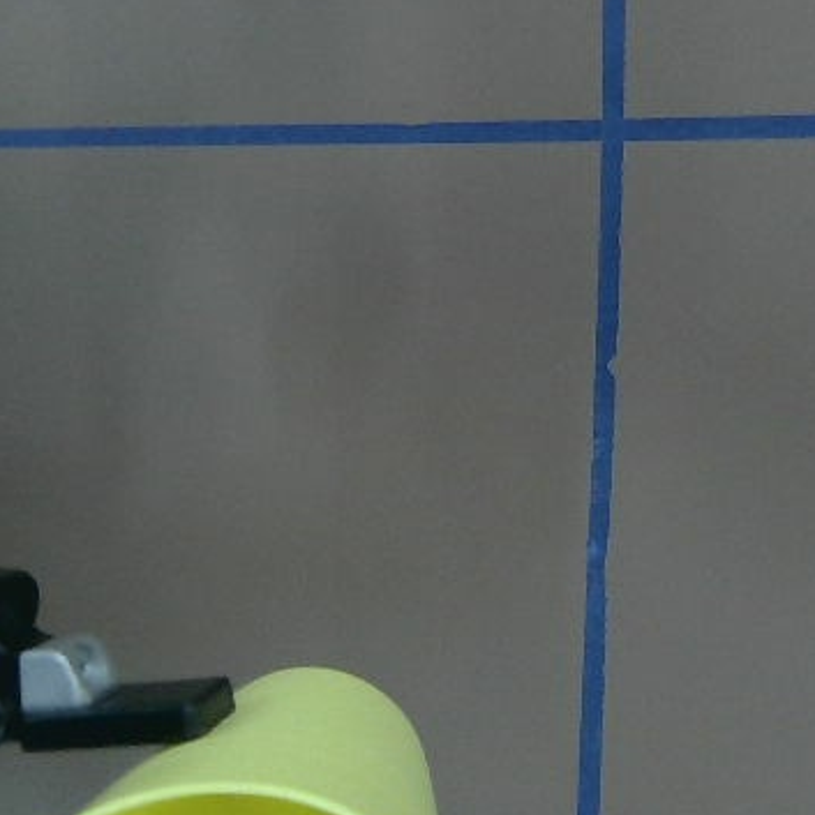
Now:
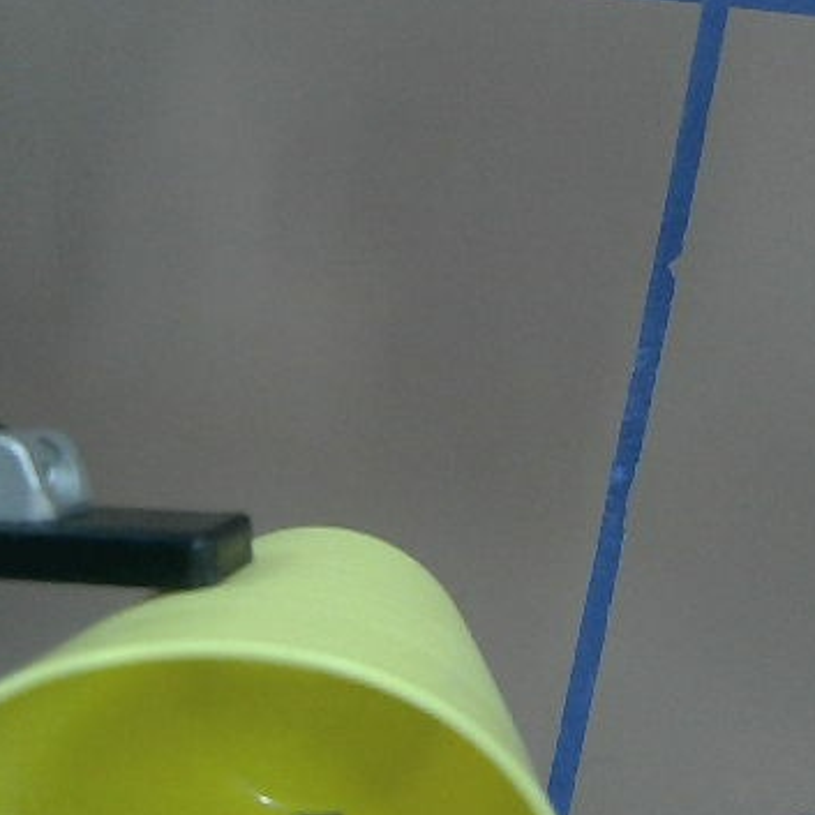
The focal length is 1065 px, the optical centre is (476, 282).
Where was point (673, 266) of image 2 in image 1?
[611, 366]
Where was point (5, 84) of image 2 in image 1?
[34, 281]
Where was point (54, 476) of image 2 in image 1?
[89, 670]
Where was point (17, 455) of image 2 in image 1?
[60, 662]
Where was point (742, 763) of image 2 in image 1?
[735, 788]
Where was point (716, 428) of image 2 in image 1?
[669, 500]
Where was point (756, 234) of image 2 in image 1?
[676, 330]
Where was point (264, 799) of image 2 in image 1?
out of view
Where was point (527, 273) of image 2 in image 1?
[491, 388]
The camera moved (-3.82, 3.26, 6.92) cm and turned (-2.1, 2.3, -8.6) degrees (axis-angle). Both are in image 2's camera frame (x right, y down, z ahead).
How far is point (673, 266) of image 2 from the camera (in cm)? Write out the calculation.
Match in image 1: (611, 366)
Lens distortion: small
Without the rotation = (611, 366) rotated by (2.1, -2.3, 8.6) degrees = (557, 343)
Shift in x = 557 - 673 = -116 px
Pixels from centre = 557 - 476 = 81 px
Depth = (focal length × move right - pixels from centre × move ahead) / shift = (1065 × (-3.82) - 81 × 6.92) / (-116) = (-4068.3 - 560.52) / (-116) = -4628.82 / (-116) = 39.9 cm
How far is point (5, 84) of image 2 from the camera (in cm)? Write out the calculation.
Match in image 1: (34, 281)
Lens distortion: small
Without the rotation = (34, 281) rotated by (2.1, -2.3, 8.6) degrees = (-10, 171)
Shift in y = 171 - 84 = 87 px
Pixels from centre = 171 - 282 = -111 px
Depth = (focal length × move down - pixels from centre × move ahead) / shift = (1065 × 3.26 - (-111) × 6.92) / 87 = (3471.9 - (-768.12)) / 87 = 4240.02 / 87 = 48.7 cm
